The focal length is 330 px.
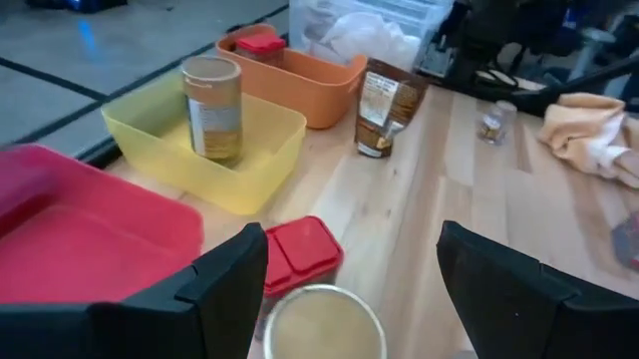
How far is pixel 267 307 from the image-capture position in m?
0.214

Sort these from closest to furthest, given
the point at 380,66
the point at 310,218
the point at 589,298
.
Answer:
1. the point at 589,298
2. the point at 310,218
3. the point at 380,66

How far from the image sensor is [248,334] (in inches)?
3.35

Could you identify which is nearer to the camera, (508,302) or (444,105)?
(508,302)

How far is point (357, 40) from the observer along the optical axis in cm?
52.7

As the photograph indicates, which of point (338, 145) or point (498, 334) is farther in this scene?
point (338, 145)

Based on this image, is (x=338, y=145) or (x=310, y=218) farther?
(x=338, y=145)

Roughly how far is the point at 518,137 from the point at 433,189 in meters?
0.255

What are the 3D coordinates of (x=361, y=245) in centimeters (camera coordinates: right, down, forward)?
(4.4, 6.9, 33.9)

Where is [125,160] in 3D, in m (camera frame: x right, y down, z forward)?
(-0.227, -0.022, 0.380)

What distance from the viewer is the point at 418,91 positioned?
1.278 feet

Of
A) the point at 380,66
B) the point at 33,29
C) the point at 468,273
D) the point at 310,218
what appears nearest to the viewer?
the point at 468,273

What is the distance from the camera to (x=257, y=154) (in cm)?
42.2

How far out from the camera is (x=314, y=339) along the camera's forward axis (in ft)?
0.503

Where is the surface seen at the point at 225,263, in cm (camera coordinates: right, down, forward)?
(-2.2, 1.9, 7.5)

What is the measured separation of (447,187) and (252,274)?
0.393 meters

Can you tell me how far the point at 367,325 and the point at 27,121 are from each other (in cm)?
224.4

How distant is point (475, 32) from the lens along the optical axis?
57.3 centimetres

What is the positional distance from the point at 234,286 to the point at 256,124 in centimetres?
36.1

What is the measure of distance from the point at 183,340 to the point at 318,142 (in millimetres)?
418

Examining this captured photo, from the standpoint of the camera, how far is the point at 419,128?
1.750 feet

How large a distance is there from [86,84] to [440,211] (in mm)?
2423

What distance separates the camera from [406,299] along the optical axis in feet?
0.981
